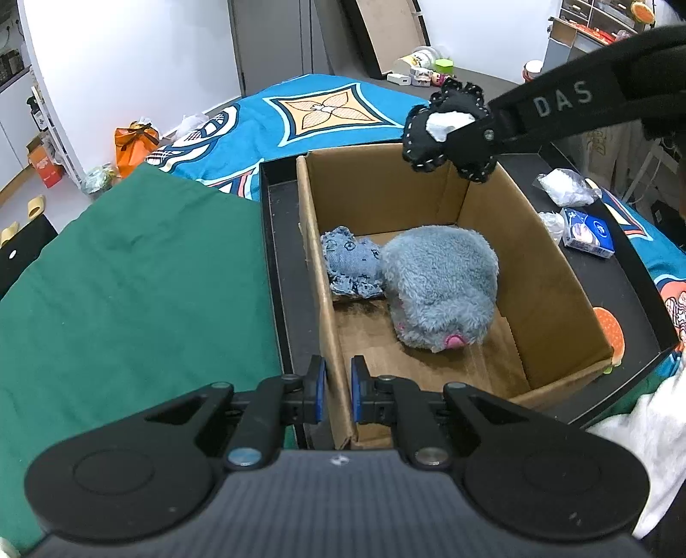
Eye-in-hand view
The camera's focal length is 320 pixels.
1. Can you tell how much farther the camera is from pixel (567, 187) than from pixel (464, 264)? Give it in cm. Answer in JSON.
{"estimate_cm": 12}
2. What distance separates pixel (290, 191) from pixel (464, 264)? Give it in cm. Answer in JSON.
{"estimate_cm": 23}
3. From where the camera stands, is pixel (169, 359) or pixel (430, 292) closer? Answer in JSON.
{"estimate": "pixel (430, 292)"}
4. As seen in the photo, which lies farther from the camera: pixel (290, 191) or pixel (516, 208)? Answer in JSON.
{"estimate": "pixel (290, 191)"}
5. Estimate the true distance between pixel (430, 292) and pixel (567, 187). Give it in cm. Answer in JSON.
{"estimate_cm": 28}
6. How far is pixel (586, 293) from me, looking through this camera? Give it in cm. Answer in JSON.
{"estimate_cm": 26}
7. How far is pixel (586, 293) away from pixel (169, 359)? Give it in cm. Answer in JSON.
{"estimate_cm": 41}
